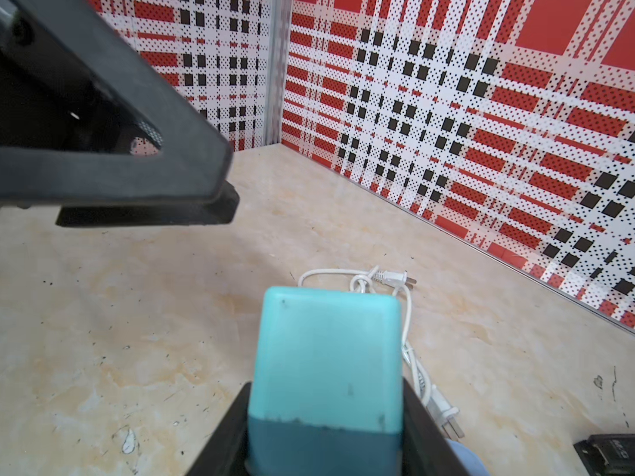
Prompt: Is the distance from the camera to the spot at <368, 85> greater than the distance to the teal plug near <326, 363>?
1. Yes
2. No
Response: 1.

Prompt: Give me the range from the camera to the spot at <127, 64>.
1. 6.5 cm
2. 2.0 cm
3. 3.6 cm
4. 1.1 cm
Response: 1.

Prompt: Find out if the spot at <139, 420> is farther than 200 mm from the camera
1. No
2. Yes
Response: 2.

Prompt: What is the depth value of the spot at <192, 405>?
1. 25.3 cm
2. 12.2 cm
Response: 1.

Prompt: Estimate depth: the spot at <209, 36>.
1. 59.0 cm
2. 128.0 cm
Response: 1.

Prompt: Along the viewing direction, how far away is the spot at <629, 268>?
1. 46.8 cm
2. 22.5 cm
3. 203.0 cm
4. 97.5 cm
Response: 1.

